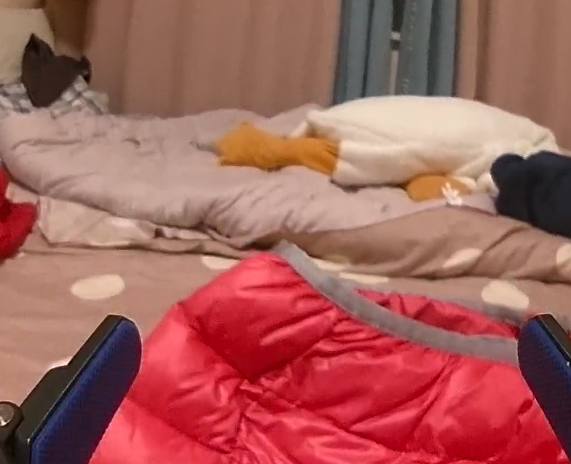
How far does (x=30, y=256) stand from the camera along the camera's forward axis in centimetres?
59.1

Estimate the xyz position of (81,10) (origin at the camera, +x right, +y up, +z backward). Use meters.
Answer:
(-0.871, 0.878, -1.553)

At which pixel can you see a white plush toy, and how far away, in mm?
(430, 141), 781 mm

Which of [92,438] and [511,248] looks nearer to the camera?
[92,438]

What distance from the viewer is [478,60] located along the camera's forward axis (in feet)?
4.168

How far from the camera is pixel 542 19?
115.4 centimetres

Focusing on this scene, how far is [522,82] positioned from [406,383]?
1394 mm

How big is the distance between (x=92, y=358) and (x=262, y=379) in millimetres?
104

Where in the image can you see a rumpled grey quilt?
[205, 178]

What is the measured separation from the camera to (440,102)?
848mm

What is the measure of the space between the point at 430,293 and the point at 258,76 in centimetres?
114.3

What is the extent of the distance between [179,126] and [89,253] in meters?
0.753

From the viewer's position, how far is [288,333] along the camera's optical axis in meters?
0.179

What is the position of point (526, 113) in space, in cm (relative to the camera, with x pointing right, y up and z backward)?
(77.9, 37.6, -127.2)

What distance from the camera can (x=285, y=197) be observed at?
697 millimetres

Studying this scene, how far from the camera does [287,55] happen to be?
56.40 inches

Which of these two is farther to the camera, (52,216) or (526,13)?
(526,13)

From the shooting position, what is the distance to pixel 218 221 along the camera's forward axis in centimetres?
70.4

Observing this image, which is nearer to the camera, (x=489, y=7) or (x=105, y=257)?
(x=105, y=257)
